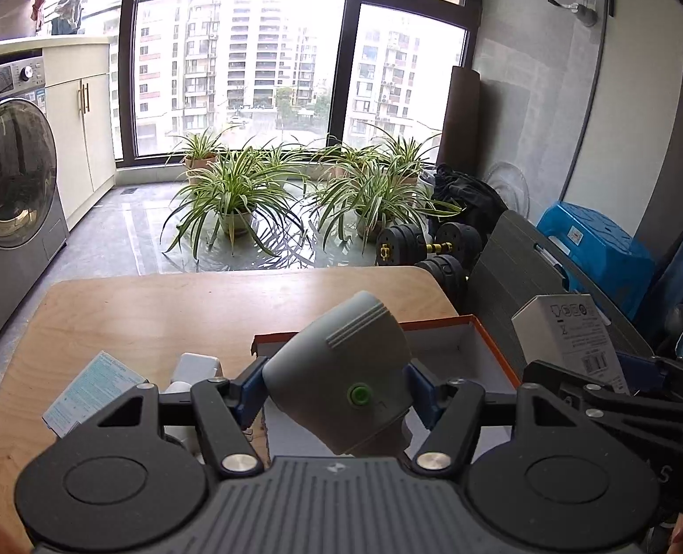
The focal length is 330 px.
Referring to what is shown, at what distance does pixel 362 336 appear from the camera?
0.118m

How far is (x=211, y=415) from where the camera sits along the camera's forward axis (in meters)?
0.076

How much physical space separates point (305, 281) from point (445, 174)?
3.868 feet

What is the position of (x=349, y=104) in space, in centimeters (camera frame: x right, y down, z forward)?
(4.7, -95.3, 164.0)

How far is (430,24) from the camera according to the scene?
1399mm

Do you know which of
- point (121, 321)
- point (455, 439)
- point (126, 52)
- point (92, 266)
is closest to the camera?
point (455, 439)

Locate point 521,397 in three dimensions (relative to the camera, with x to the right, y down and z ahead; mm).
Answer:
(53, 35, 82)

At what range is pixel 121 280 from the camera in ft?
1.264

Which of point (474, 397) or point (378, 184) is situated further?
point (378, 184)

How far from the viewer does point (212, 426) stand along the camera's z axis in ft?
0.234

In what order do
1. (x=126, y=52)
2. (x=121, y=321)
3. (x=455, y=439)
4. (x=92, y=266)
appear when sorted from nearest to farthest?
1. (x=455, y=439)
2. (x=121, y=321)
3. (x=92, y=266)
4. (x=126, y=52)

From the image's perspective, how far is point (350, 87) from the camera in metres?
1.583

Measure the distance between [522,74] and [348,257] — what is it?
3.948 feet

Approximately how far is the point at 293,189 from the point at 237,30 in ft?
3.120

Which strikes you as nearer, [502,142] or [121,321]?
[121,321]

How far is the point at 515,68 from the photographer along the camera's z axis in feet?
3.914

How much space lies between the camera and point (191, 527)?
0.038 meters

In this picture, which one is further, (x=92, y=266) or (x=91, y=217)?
(x=91, y=217)

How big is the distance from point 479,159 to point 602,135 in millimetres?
788

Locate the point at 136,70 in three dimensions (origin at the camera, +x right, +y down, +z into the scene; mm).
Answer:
(-1110, -1147, 1275)

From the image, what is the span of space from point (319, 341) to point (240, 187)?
108.5 cm

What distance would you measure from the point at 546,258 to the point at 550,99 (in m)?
0.876

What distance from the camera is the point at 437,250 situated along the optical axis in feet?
3.718
